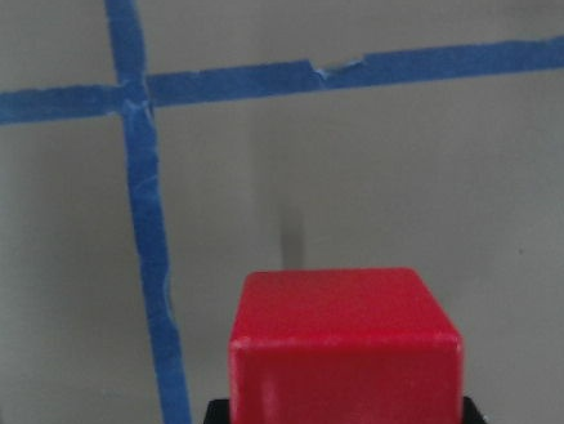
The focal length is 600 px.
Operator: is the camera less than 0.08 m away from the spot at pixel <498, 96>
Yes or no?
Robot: No.
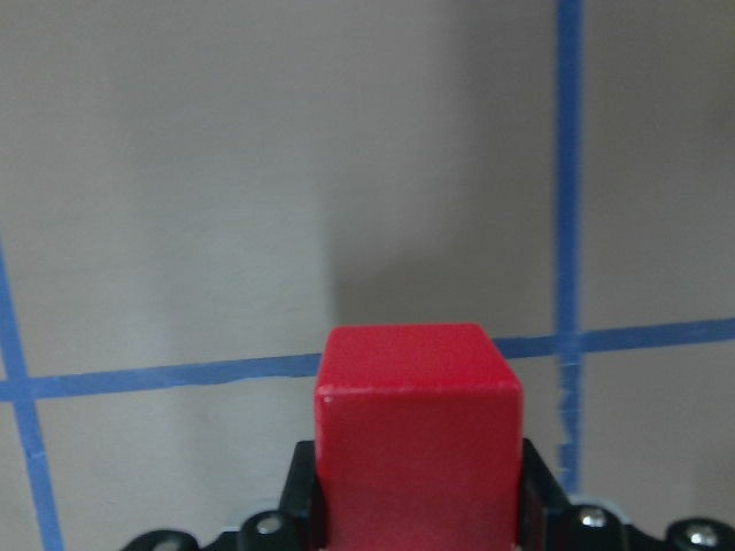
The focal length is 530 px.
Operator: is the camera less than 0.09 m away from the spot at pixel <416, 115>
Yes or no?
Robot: No.
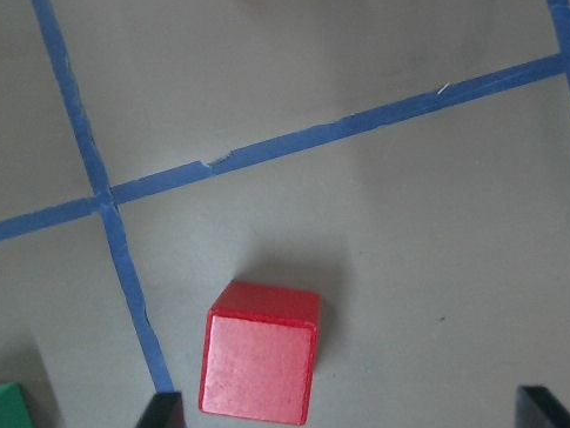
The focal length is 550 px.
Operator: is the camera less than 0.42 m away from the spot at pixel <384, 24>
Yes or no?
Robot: Yes.
